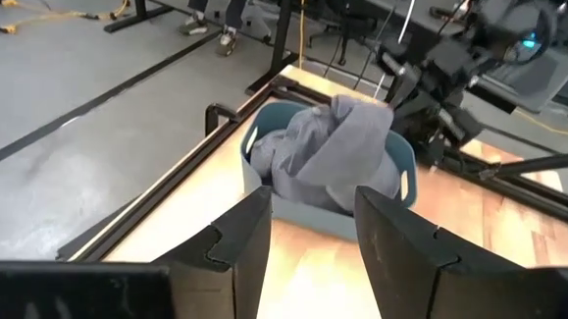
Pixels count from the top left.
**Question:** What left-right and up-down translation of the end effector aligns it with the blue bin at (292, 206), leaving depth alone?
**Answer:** 0.0 inches left, 7.9 inches down

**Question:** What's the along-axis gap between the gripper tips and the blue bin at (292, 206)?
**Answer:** 13.0 inches

